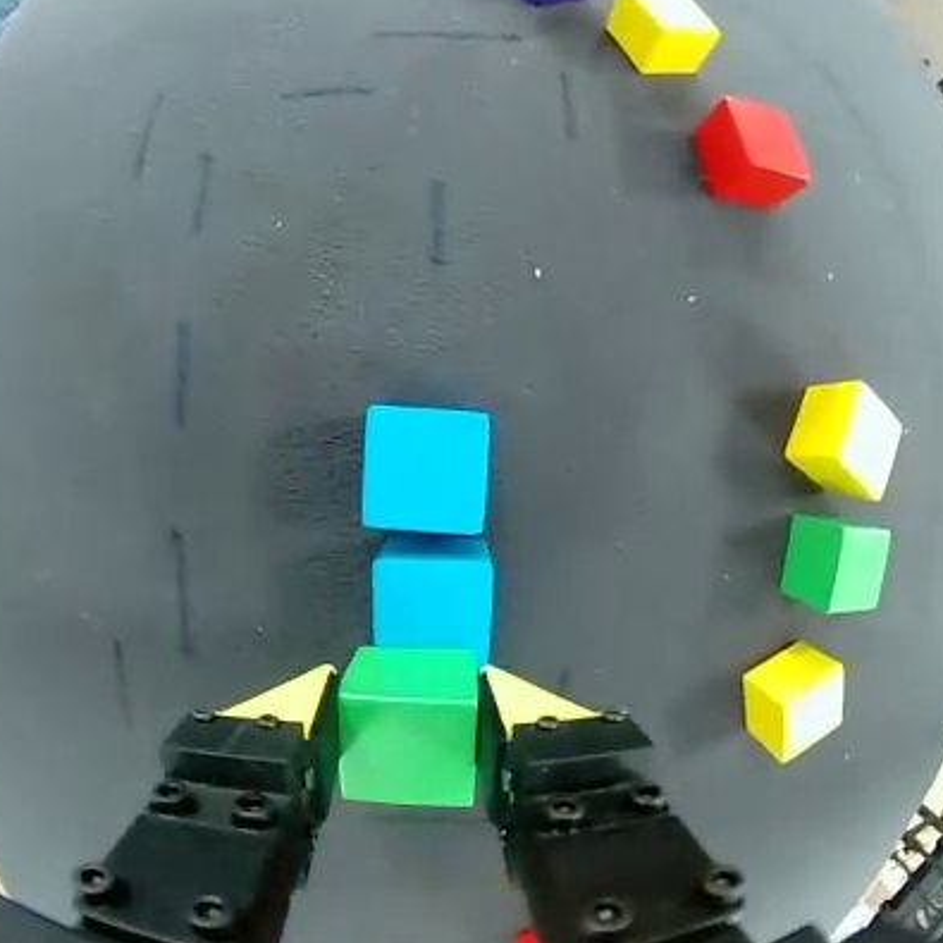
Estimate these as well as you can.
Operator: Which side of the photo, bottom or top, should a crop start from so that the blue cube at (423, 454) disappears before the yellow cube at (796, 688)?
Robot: Top.
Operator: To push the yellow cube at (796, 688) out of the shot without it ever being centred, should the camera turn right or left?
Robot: Left.
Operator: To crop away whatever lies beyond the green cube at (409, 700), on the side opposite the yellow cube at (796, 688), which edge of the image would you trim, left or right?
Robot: Left.
